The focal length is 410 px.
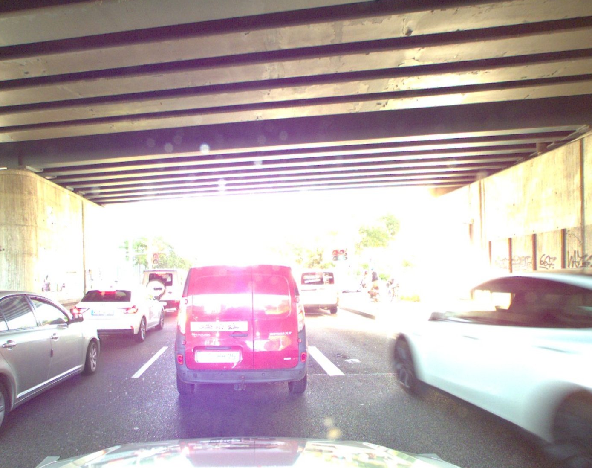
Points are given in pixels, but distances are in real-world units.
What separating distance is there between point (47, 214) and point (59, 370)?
9.82m

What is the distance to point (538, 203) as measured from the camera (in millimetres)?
13027

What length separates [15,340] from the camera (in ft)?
12.6

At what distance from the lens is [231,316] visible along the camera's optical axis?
16.6 feet

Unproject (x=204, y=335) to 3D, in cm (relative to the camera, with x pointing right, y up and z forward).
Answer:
(-117, -125, 496)

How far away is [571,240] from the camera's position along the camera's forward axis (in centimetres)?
1178

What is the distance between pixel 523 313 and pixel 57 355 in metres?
5.16

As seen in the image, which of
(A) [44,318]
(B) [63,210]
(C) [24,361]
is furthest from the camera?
(B) [63,210]

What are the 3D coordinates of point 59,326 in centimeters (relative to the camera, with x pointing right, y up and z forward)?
(-332, -125, 523)

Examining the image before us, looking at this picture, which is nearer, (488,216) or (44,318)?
(44,318)

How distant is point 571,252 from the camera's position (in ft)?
38.7

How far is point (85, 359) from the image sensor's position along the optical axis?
19.0ft

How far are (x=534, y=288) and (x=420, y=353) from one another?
1803 millimetres

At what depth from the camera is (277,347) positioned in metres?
5.10

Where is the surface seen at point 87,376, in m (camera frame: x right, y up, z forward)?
(-3.31, -2.20, 5.92)

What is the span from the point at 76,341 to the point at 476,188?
14636 mm

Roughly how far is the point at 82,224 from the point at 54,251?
2883 mm

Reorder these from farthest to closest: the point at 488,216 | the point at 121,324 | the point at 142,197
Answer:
the point at 142,197
the point at 488,216
the point at 121,324

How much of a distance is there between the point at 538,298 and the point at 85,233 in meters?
16.2

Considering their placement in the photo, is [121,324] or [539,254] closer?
[121,324]

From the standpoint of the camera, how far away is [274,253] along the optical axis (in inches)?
2863

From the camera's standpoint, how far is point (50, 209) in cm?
1301
